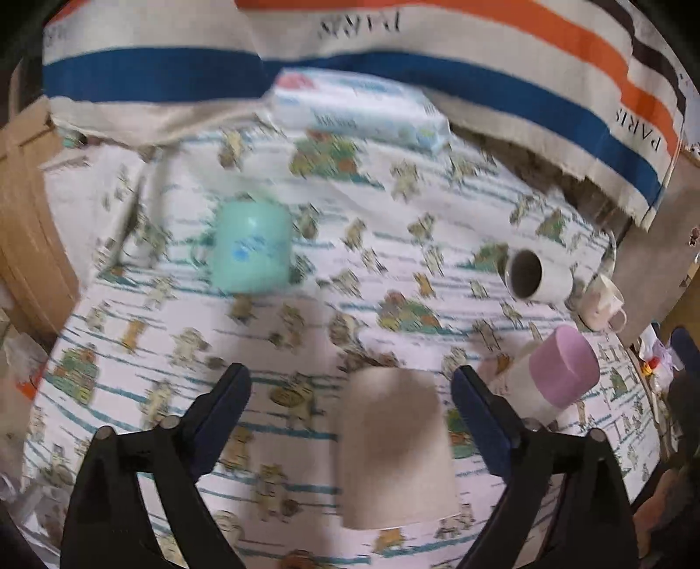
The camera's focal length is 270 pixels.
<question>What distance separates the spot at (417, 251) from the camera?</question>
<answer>Around 37.4 cm.</answer>
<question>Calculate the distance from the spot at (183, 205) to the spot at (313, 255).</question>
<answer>Straight line: 17.7 cm.</answer>
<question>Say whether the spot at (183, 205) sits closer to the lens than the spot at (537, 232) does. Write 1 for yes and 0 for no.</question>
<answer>1</answer>
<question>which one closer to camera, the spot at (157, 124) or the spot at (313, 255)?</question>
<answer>I'd say the spot at (157, 124).</answer>
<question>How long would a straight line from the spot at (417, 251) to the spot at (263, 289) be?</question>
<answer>Roughly 22.4 cm.</answer>
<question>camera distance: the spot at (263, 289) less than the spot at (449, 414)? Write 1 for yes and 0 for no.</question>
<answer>0</answer>
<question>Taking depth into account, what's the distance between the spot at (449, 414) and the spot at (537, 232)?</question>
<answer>Straight line: 34.6 cm.</answer>
